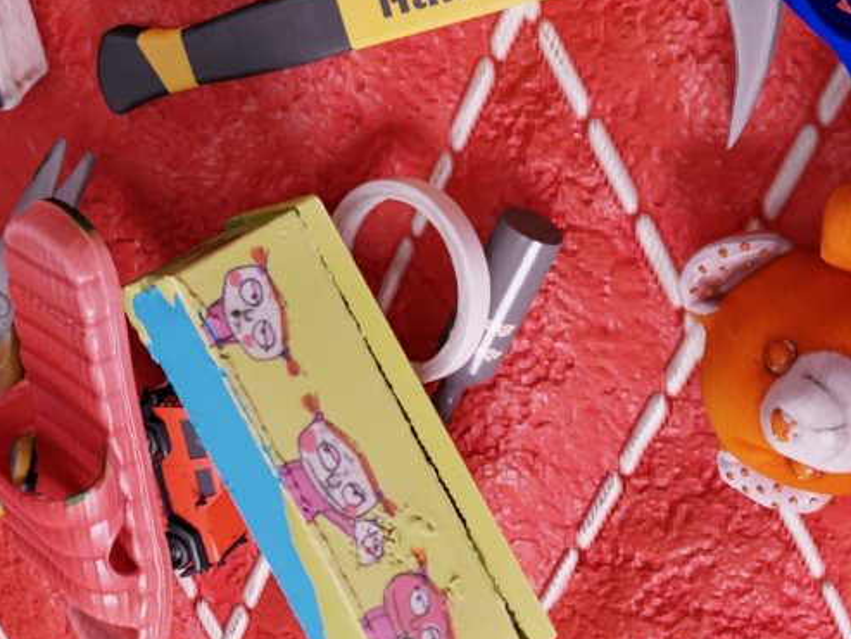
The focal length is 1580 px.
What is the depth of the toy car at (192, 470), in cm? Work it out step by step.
Edges: (165, 384), (201, 573)
Actual span ≈ 9.4 cm
Apparent span = √((201 − 165)² + (573 − 384)²) = 192 px
Distance = focal length × actual span ÷ apparent span = 1580 × 9.4 ÷ 192 = 77.4 cm
